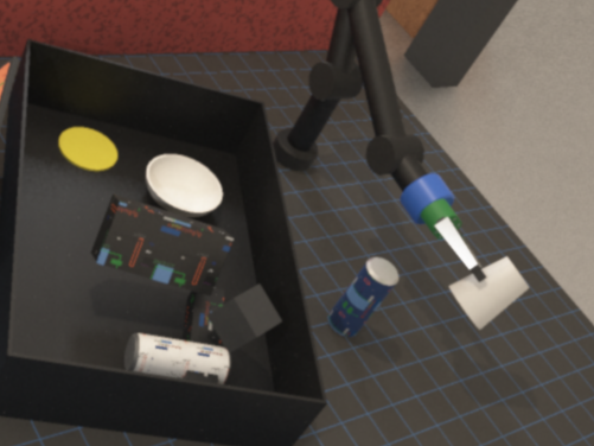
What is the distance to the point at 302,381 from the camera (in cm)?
125.2

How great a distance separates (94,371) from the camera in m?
1.070

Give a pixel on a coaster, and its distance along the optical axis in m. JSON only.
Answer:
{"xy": [88, 148], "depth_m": 1.497}

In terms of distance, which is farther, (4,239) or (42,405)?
(4,239)

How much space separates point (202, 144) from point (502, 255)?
608 mm

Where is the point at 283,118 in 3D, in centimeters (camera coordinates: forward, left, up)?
(181.7, 2.5, 19.9)

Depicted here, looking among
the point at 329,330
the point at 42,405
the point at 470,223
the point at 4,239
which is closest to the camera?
the point at 42,405

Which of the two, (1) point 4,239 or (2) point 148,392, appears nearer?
(2) point 148,392

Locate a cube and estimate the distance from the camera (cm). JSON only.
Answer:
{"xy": [244, 318], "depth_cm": 123.1}

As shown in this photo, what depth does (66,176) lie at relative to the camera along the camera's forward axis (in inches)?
56.62

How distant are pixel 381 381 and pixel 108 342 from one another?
42.7cm

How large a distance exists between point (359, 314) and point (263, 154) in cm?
30.8

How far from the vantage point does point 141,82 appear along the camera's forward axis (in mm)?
1524

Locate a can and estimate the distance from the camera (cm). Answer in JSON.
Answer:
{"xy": [363, 297], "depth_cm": 141.0}

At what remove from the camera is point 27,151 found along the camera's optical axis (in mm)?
1438

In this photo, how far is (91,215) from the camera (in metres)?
1.404

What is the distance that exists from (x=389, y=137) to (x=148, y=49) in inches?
20.56

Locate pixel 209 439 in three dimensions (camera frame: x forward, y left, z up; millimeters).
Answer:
(1209, 112, -277)

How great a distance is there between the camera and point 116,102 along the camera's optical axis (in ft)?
5.067

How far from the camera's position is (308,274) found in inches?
60.38
